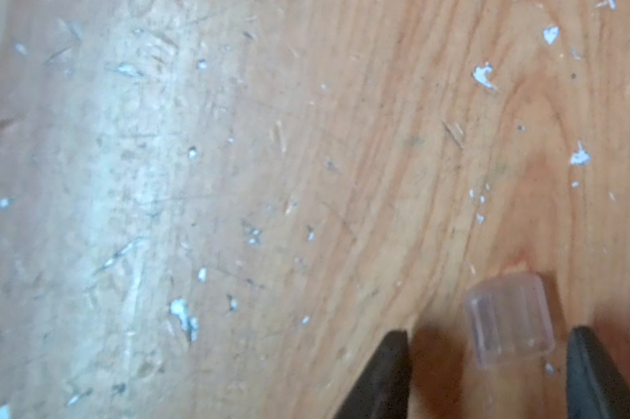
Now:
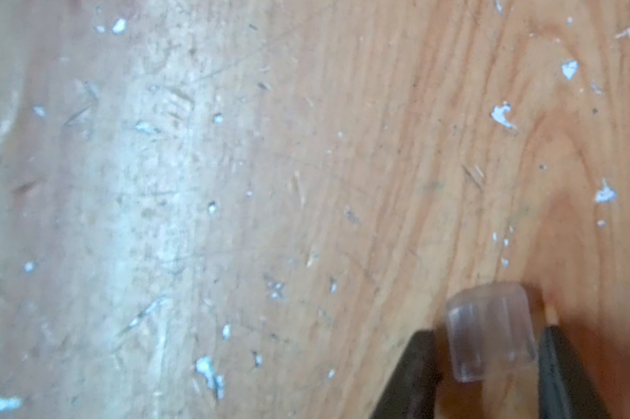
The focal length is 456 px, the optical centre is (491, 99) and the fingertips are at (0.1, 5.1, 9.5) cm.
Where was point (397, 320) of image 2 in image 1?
[373, 270]
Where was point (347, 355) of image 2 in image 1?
[322, 302]
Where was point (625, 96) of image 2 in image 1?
[603, 64]
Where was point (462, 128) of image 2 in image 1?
[444, 86]
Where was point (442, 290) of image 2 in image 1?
[418, 243]
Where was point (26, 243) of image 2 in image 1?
[1, 179]
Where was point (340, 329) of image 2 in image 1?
[316, 277]
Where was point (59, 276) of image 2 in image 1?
[35, 214]
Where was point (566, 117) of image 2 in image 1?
[545, 80]
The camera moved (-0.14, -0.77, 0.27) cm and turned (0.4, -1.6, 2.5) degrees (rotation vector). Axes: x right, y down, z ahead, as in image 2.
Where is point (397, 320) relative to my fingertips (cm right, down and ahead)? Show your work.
Match in image 1: (373, 270)
Lens distortion: small
With the camera's turn undone = (373, 270) rotated by (-0.4, 1.6, -2.5) degrees = (394, 277)
Shift in y = 277 - 320 = -43 px
Pixels from centre = 277 - 99 = 178 px
Depth = (focal length * move down - pixels from centre * move ahead) / shift = (456 * (-0.77) - 178 * 0.27) / (-43) = (-351.12 - 48.06) / (-43) = -399.18 / (-43) = 9.3 cm
Right of the camera ~ -1.9 cm
Down from the camera ~ 4.2 cm
From the fingertips = (right, down, depth) - fingertips = (-1.9, 4.2, 9.3) - (0.1, 5.1, 9.5) = (-2.0, -0.9, -0.2) cm
Is that point where the fingertips would close? yes
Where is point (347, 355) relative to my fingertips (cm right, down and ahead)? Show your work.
Match in image 1: (322, 302)
Lens distortion: small
With the camera's turn undone = (322, 302) rotated by (-0.4, 1.6, -2.5) degrees = (345, 311)
Shift in y = 311 - 355 = -44 px
Pixels from centre = 311 - 99 = 212 px
Depth = (focal length * move down - pixels from centre * move ahead) / shift = (456 * (-0.77) - 212 * 0.27) / (-44) = (-351.12 - 57.24) / (-44) = -408.36 / (-44) = 9.3 cm
Right of the camera ~ -2.9 cm
Down from the camera ~ 4.9 cm
From the fingertips = (right, down, depth) - fingertips = (-2.9, 4.9, 9.3) - (0.1, 5.1, 9.5) = (-3.0, -0.2, -0.2) cm
Is that point where the fingertips would close? maybe
